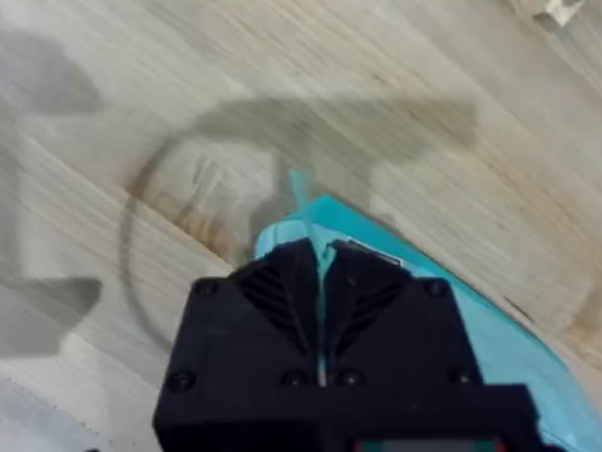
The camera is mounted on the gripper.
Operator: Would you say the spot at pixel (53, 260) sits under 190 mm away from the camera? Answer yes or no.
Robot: no
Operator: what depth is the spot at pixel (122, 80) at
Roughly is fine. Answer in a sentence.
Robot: The camera sees the spot at pixel (122, 80) at a depth of 27 cm.
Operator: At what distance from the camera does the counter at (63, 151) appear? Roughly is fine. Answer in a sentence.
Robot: Looking through the camera, the counter at (63, 151) is about 27 cm away.
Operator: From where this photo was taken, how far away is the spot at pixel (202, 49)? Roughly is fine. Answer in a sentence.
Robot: Along the camera's viewing axis, the spot at pixel (202, 49) is 27 cm out.
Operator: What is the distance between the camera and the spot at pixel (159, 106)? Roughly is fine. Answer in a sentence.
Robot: From where the picture was taken, the spot at pixel (159, 106) is about 27 cm away.
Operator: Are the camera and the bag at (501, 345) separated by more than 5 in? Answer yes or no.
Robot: yes
